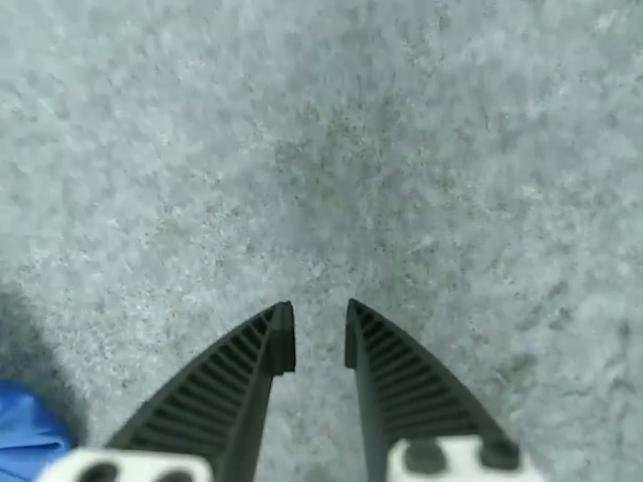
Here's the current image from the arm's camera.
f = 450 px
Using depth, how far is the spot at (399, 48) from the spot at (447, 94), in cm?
~2.8cm
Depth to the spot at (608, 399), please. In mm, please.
~180mm
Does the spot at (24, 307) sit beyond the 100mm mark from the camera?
Yes
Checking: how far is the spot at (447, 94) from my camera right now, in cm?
~18.6cm
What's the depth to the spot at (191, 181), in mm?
~192mm
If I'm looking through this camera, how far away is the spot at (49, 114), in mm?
~196mm
